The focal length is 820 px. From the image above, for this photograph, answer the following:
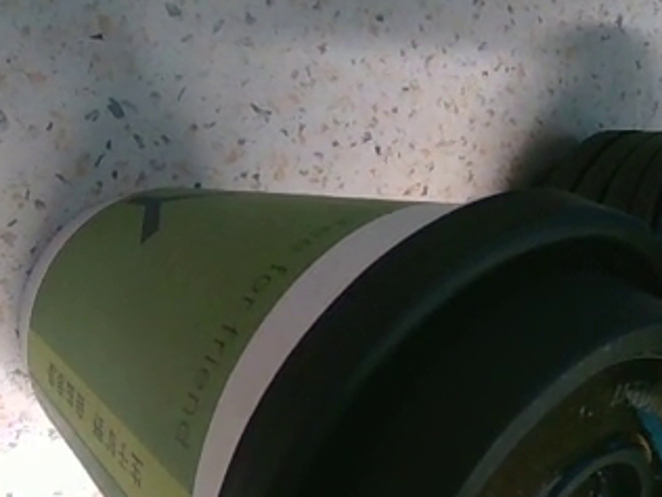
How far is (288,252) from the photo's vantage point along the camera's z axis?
0.109 metres

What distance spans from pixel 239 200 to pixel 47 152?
55 millimetres

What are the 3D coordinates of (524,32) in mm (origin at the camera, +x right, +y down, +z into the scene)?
(59, -66, 268)

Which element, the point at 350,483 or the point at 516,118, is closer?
the point at 350,483

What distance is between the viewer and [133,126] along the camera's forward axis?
7.39 inches

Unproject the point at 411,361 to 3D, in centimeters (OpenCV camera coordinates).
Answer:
(0.9, 1.3, 9.2)

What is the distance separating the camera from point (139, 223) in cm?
15.0

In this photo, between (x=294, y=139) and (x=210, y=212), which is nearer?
(x=210, y=212)

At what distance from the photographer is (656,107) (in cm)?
32.4

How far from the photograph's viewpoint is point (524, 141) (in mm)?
278

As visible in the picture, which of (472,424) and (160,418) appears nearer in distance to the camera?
(472,424)

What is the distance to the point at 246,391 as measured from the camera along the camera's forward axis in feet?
0.309

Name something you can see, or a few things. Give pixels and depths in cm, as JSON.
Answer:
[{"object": "cup", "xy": [164, 338], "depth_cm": 11.4}]

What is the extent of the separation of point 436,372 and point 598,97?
232 millimetres

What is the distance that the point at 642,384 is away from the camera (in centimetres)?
10.5

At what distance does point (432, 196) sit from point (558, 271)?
153mm

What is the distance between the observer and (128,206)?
0.163 m

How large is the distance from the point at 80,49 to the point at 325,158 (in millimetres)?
76
